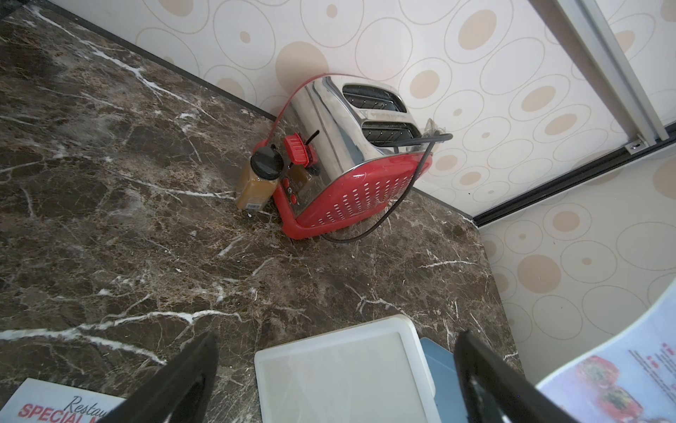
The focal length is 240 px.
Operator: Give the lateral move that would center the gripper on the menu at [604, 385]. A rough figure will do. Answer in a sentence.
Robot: The left/right gap between the gripper fingers and the menu at [604, 385] measures 6in right.
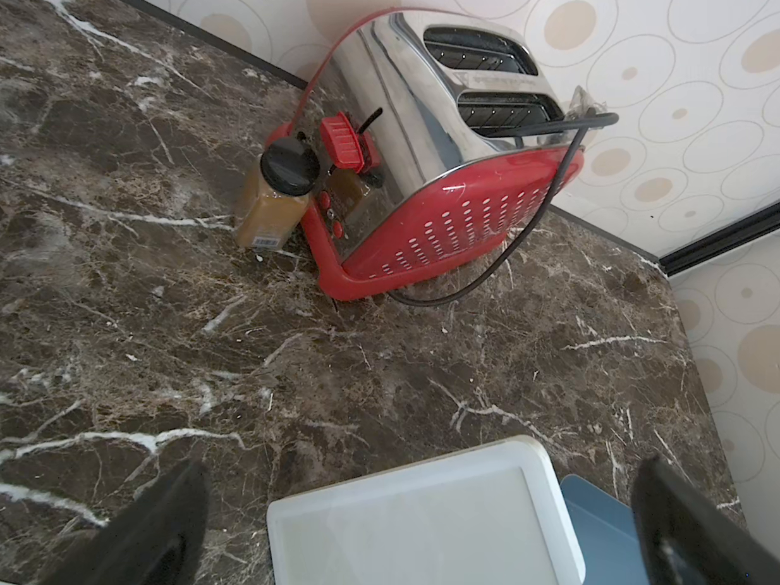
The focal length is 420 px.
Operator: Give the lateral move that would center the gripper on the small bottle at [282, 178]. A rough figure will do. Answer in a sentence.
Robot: The left/right gap between the gripper fingers and the small bottle at [282, 178] measures 4in left.
